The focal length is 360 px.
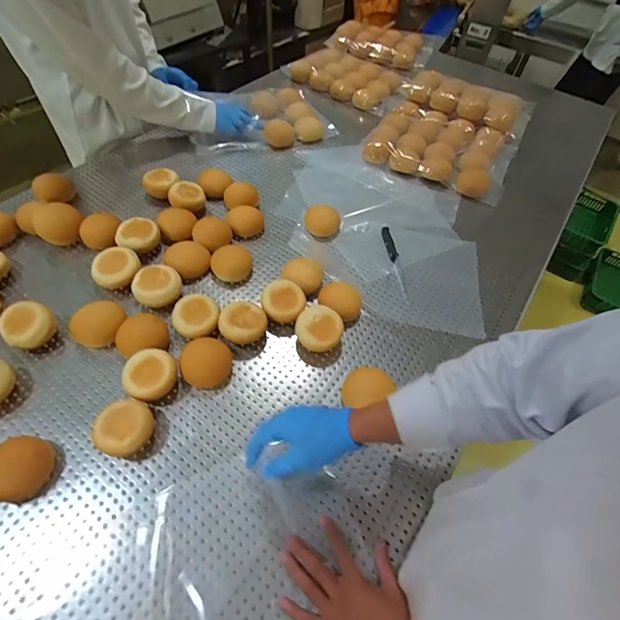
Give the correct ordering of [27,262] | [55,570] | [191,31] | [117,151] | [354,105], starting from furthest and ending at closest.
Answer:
[191,31]
[354,105]
[117,151]
[27,262]
[55,570]

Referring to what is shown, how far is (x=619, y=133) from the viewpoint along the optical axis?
1.96 metres

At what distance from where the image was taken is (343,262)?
77.1 cm

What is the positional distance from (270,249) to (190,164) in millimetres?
370

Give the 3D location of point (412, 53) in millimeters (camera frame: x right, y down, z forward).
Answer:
(397, -995, 1386)

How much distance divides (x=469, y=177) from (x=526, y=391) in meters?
0.74

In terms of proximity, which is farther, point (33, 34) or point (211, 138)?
point (211, 138)

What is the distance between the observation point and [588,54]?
1.52m

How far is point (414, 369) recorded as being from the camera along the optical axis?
24.69 inches

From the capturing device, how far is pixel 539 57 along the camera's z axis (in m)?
1.76

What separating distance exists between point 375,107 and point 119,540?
4.154 feet

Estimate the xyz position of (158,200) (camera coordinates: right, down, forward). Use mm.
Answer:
(-358, -258, 843)

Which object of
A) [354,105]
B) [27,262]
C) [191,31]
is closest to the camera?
[27,262]

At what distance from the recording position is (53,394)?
0.57 meters

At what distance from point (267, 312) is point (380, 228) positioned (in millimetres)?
366

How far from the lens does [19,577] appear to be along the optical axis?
44.5cm

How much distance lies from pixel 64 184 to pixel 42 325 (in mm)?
384

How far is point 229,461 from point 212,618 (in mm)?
178

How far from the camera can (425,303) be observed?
2.340 ft

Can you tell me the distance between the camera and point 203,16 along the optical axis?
1418mm

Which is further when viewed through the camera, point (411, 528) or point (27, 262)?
point (27, 262)

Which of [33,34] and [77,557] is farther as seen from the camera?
[33,34]

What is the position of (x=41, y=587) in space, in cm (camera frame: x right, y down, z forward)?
(-33.1, 34.1, 44.0)
